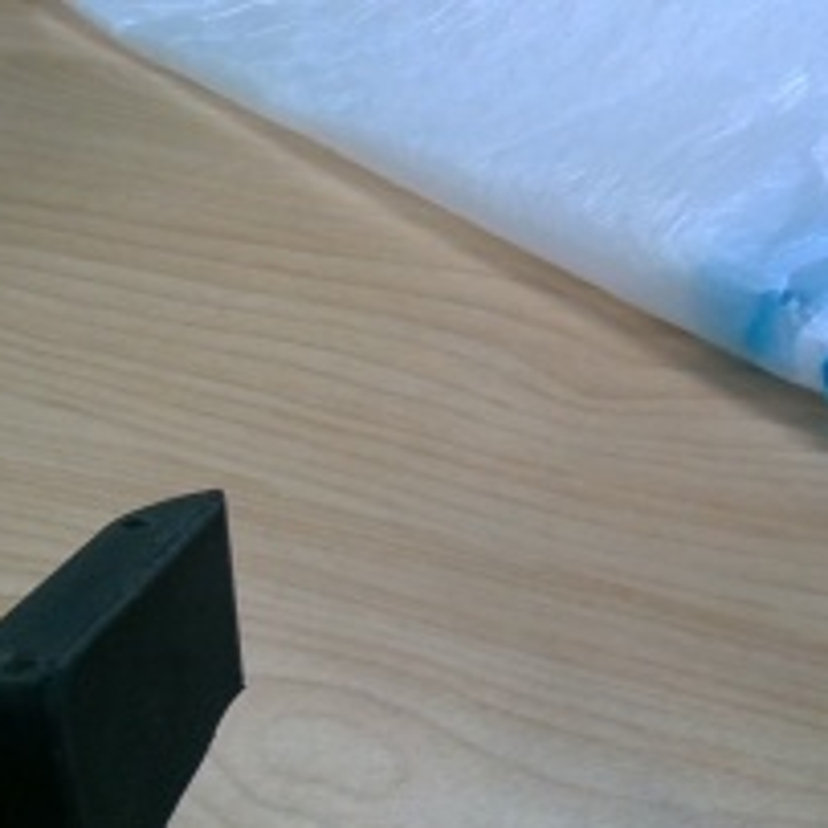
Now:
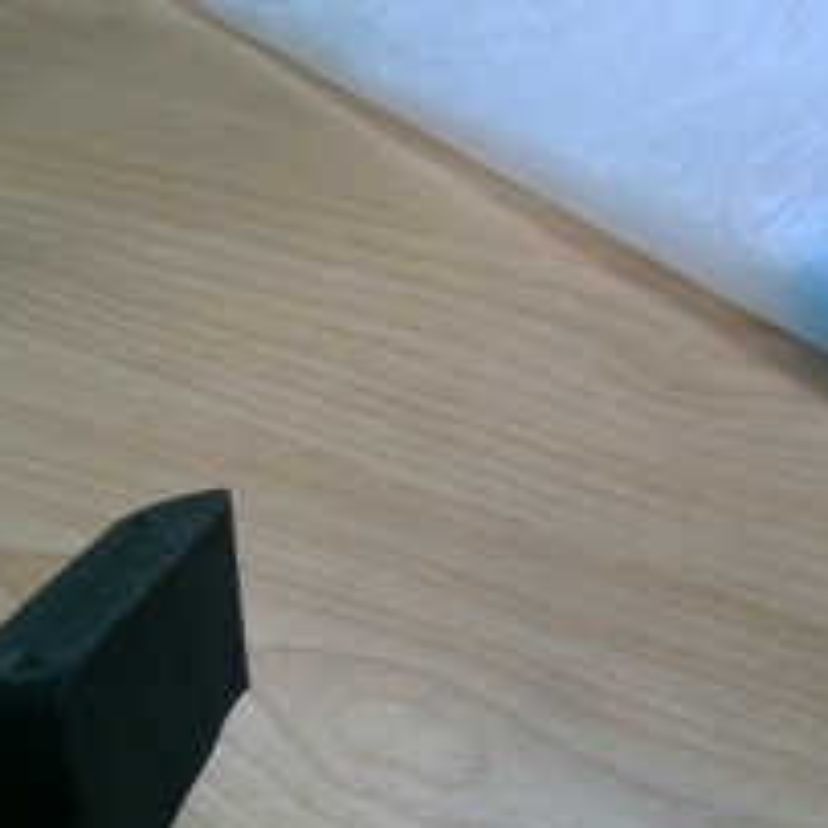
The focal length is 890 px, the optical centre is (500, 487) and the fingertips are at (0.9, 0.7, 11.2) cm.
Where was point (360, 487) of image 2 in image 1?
[280, 511]
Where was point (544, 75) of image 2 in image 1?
[450, 88]
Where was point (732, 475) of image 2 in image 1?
[639, 475]
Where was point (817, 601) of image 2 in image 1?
[722, 591]
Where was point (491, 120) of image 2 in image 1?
[398, 138]
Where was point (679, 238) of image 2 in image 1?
[583, 247]
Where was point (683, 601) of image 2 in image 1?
[595, 601]
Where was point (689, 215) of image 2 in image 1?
[591, 223]
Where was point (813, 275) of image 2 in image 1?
[709, 276]
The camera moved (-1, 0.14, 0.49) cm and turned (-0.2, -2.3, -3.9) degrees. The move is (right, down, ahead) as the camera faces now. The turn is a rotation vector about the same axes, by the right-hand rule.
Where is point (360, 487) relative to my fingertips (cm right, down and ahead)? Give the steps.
Same point in image 1: (280, 511)
Lens distortion: small
With the camera's turn undone = (280, 511) rotated by (0.2, 2.3, 3.9) degrees = (317, 494)
Disparity in x = 317 − 360 = -43 px
Pixels from centre = 317 − 500 = -183 px
Depth = (focal length × move right − pixels from centre × move ahead) ÷ disparity = (890 × (-1) − (-183) × 0.49) ÷ (-43) = (-890 − (-89.67)) ÷ (-43) = -800.33 ÷ (-43) = 18.6 cm
Right of the camera = (x − centre x) × depth ÷ focal length = (360 − 500) × 18.6 ÷ 890 = -2.9 cm
Down from the camera = (y − centre y) × depth ÷ focal length = (487 − 487) × 18.6 ÷ 890 = 0.0 cm
Offset = (right, down, depth) − fingertips = (-2.9, 0.0, 18.6) − (0.9, 0.7, 11.2) = (-3.8, -0.7, 7.4) cm
Between the fingers? no
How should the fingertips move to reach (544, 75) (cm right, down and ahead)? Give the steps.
Same point in image 1: (450, 88)
Lens distortion: small
With the camera's turn undone = (450, 88) rotated by (0.2, 2.3, 3.9) degrees = (513, 83)
Disparity in x = 513 − 544 = -31 px
Pixels from centre = 513 − 500 = 13 px
Depth = (focal length × move right − pixels from centre × move ahead) ÷ disparity = (890 × (-1) − 13 × 0.49) ÷ (-31) = (-890 − 6.37) ÷ (-31) = -896.37 ÷ (-31) = 28.9 cm
Right of the camera = (x − centre x) × depth ÷ focal length = (544 − 500) × 28.9 ÷ 890 = 1.4 cm
Down from the camera = (y − centre y) × depth ÷ focal length = (75 − 487) × 28.9 ÷ 890 = -13.4 cm
Offset = (right, down, depth) − fingertips = (1.4, -13.4, 28.9) − (0.9, 0.7, 11.2) = (0.5, -14.1, 17.7) cm
Between the fingers? no
